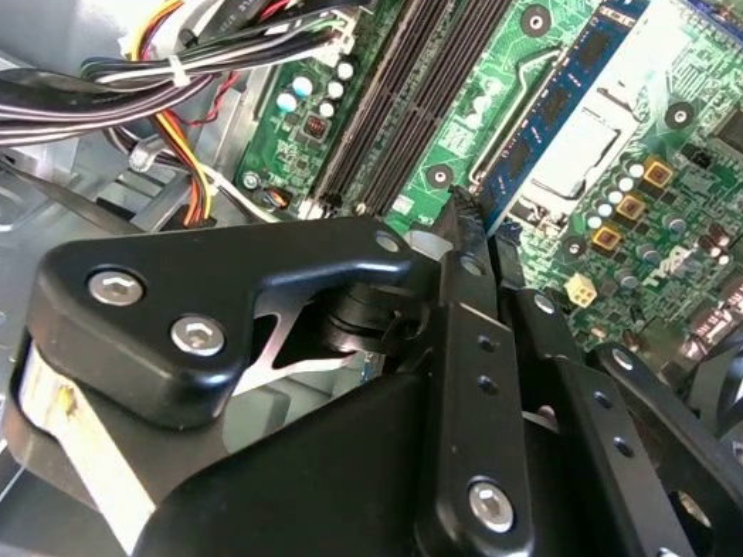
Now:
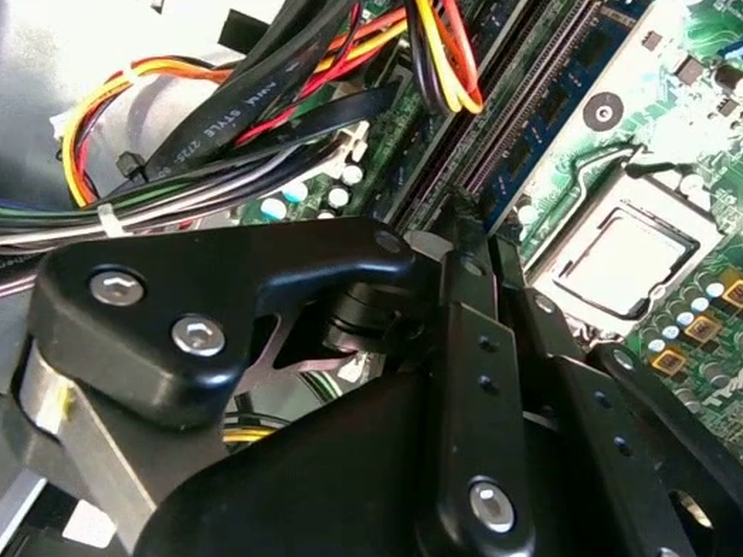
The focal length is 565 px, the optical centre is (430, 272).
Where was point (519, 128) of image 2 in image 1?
[470, 36]
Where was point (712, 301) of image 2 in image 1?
[638, 183]
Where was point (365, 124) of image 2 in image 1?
[352, 23]
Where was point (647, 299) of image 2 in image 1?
[583, 181]
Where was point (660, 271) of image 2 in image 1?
[592, 157]
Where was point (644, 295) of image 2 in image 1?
[581, 178]
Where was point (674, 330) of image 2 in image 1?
[607, 208]
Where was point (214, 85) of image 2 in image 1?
hidden
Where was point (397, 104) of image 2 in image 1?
[377, 11]
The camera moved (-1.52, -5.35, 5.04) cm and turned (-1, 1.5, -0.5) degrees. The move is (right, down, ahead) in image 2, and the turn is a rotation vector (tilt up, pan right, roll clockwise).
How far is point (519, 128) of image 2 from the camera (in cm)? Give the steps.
In image 1: (470, 36)
Lens distortion: small
Corrected for the turn = (470, 36) rotated by (1, -1.5, 0.5) degrees = (458, 25)
Parallax in y = 25 − 128 = -103 px
Pixels from centre = 25 − 272 = -247 px
Depth = (focal length × move down − pixels from centre × move ahead) / parallax = (565 × (-5.35) − (-247) × 5.04) / (-103) = (-3022.75 − (-1244.88)) / (-103) = -1777.87 / (-103) = 17.3 cm
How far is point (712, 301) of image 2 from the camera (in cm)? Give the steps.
In image 1: (638, 183)
Lens distortion: small
Corrected for the turn = (638, 183) rotated by (1, -1.5, 0.5) degrees = (623, 175)
Parallax in y = 175 − 301 = -126 px
Pixels from centre = 175 − 272 = -97 px
Depth = (focal length × move down − pixels from centre × move ahead) / parallax = (565 × (-5.35) − (-97) × 5.04) / (-126) = (-3022.75 − (-488.88)) / (-126) = -2533.87 / (-126) = 20.1 cm
